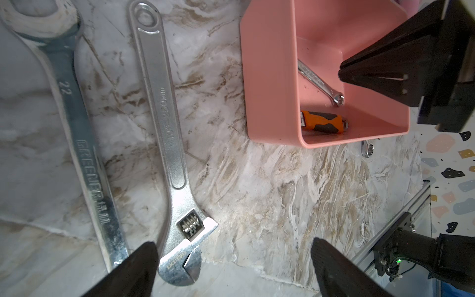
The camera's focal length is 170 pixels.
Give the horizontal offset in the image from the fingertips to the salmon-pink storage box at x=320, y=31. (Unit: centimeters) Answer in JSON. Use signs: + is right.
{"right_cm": 11.8}
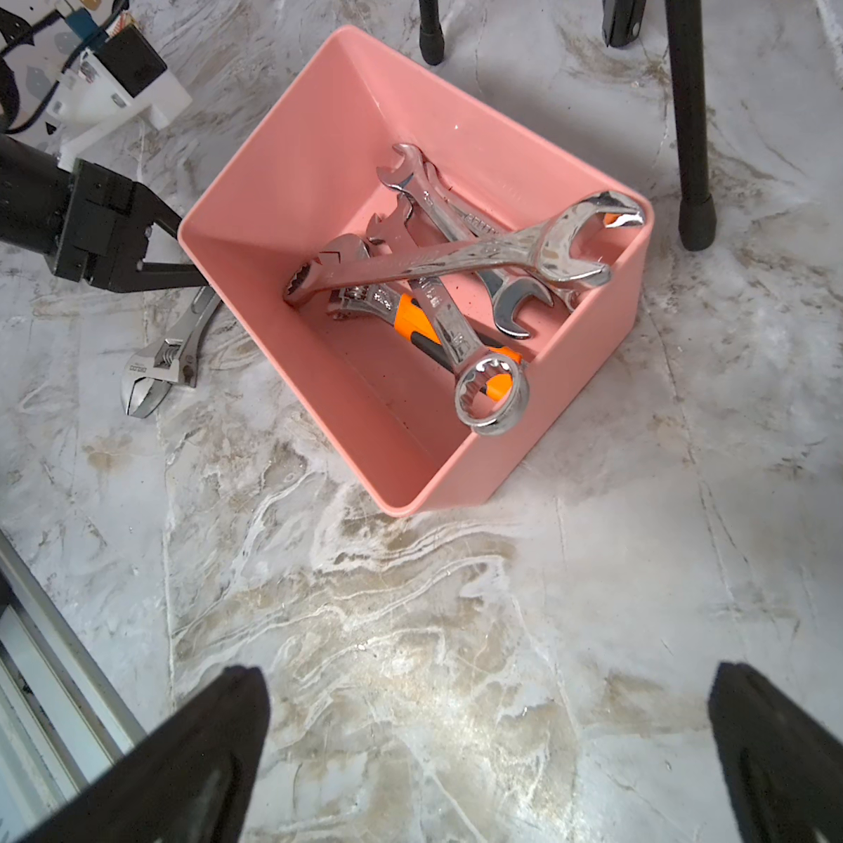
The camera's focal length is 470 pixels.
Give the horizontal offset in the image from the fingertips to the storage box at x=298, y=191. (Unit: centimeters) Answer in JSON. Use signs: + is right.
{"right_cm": -12.8}
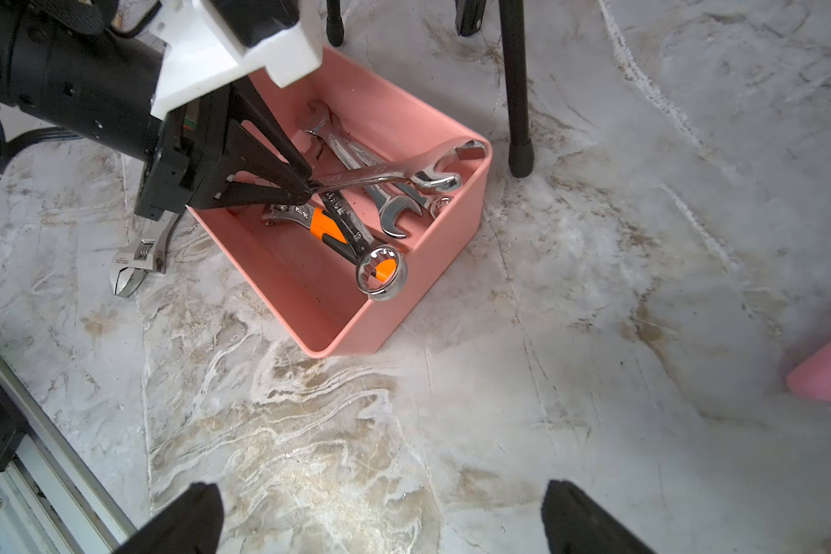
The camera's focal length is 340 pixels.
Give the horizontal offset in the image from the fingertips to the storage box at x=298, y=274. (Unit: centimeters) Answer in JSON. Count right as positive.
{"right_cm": -8.1}
